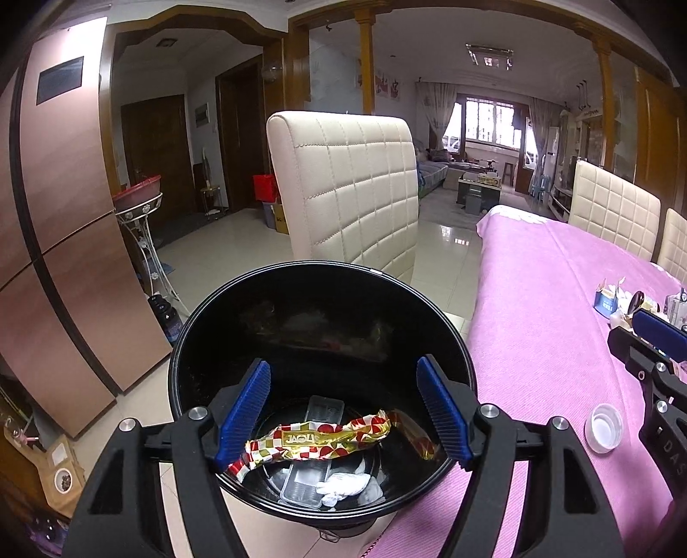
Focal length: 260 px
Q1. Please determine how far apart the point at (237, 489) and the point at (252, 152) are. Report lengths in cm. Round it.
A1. 367 cm

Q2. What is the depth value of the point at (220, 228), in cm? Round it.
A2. 288 cm

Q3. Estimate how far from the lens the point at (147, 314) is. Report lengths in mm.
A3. 989 mm

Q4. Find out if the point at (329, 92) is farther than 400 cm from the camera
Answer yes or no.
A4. no

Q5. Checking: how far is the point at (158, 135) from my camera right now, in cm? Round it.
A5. 253 cm

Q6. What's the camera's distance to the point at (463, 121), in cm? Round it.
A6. 433 cm

